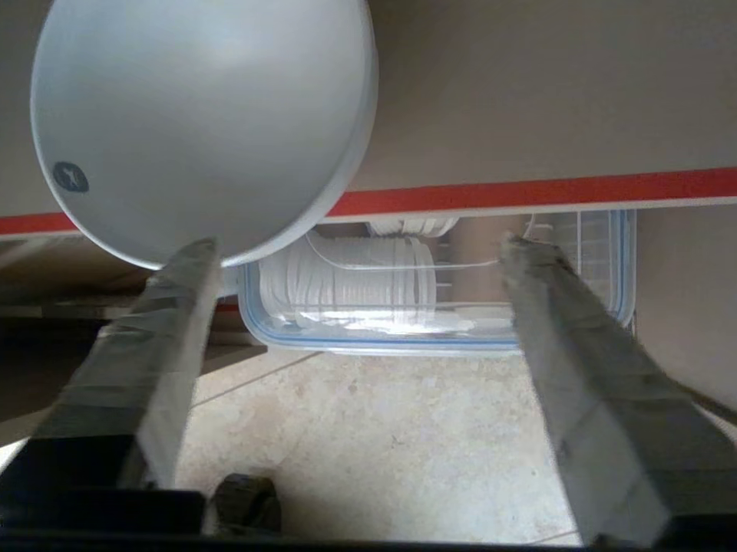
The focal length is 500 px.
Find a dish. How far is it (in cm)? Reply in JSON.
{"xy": [199, 130], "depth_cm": 19.9}
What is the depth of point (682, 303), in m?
0.31
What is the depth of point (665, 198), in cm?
17.1
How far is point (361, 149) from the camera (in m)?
0.16
